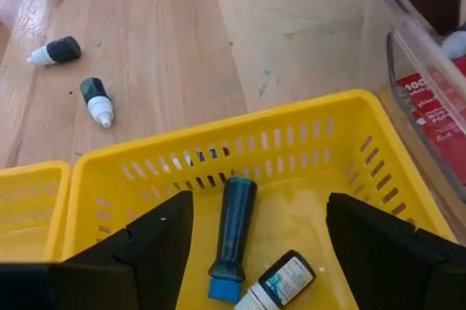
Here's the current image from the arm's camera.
If I draw an arrow from the gripper to the small bottle located at [100, 108], does it point right or left?

left

If someone looks at this photo as it is, which side, right or left, should they search for the small bottle located at [100, 108]?

left

